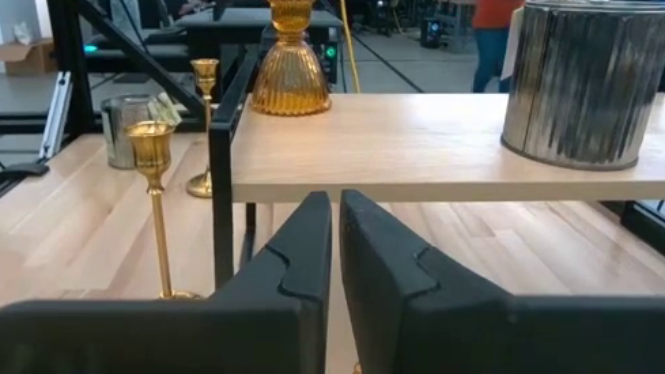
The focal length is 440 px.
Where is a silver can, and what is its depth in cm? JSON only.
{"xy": [594, 41], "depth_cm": 23.2}
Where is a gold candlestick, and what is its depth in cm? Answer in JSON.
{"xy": [199, 187], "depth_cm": 56.0}
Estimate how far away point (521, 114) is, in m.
0.276
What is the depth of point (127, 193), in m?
0.542
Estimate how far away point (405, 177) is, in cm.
24.2
